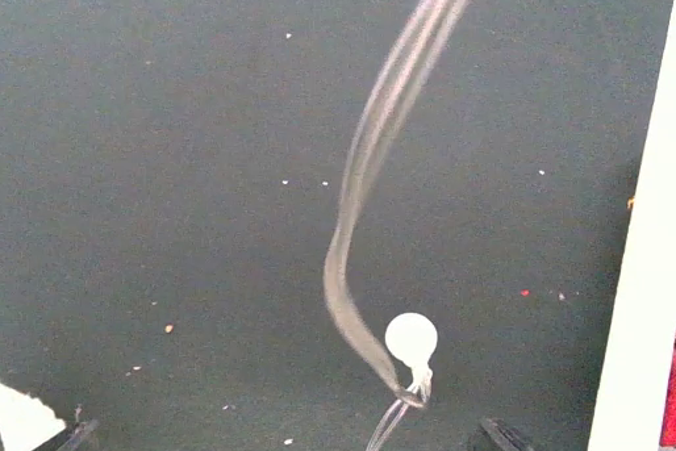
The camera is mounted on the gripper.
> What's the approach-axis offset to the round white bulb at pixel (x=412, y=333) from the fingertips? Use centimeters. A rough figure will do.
13 cm
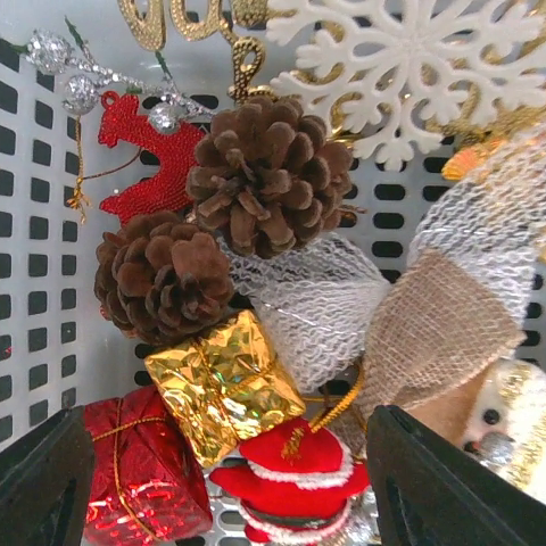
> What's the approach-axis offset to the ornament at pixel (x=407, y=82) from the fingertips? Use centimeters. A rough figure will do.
6 cm
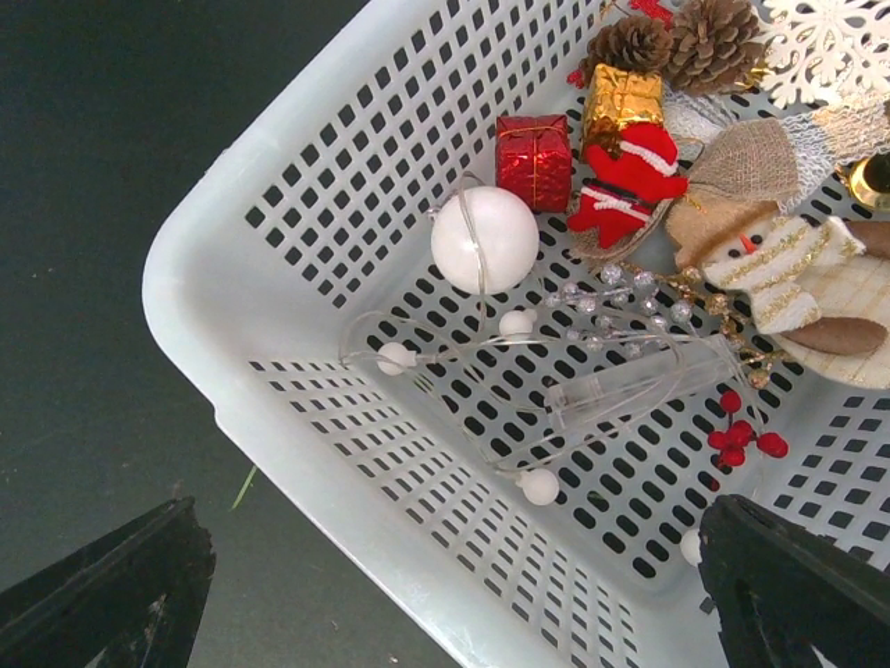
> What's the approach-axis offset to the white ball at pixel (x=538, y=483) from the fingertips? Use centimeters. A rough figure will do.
11 cm
